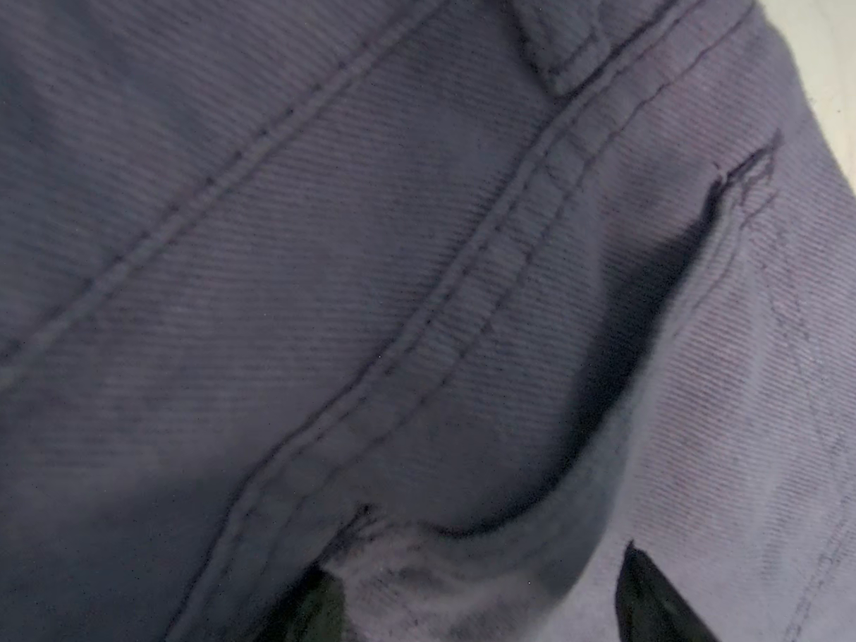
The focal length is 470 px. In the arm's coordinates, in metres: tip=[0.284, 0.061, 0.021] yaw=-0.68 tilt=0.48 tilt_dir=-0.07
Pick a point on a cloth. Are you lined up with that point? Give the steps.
Cloth: pixel (348, 237)
Spot straight below the gripper: (479, 533)
Offset right in the image ~ -0.024 m
Offset up in the image ~ 0.059 m
Image right, in the arm's axes = (cos(yaw), sin(yaw)) = (cos(-0.68), sin(-0.68)) = (0.778, -0.629)
Image up, in the arm's axes = (-sin(yaw), cos(yaw)) = (0.629, 0.778)
Move = offset right * image right + offset up * image up = -0.024 * (0.778, -0.629) + 0.059 * (0.629, 0.778) = (0.018, 0.061) m
New position = tip + move = (0.284, 0.061) + (0.018, 0.061) = (0.302, 0.122) m
Distance to move = sqrt(0.018**2 + 0.061**2) = 0.064 m
Lined up (within 0.02 m)? 0.064 >= 0.02, so no
